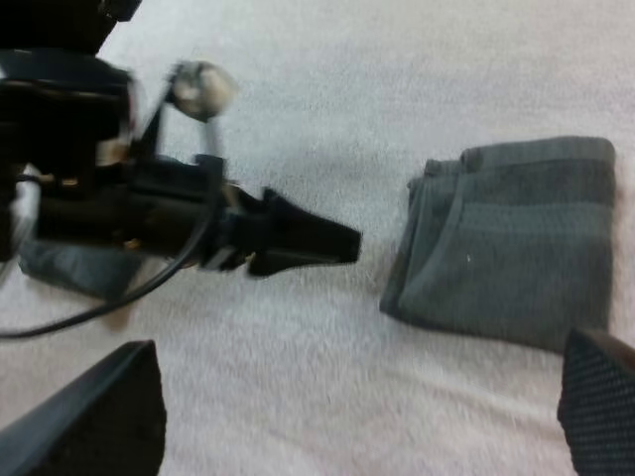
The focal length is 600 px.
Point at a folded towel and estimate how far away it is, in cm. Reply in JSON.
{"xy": [516, 248], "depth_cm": 46.8}
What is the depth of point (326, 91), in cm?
61.9
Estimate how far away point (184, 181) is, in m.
0.34
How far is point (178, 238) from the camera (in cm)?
33.8
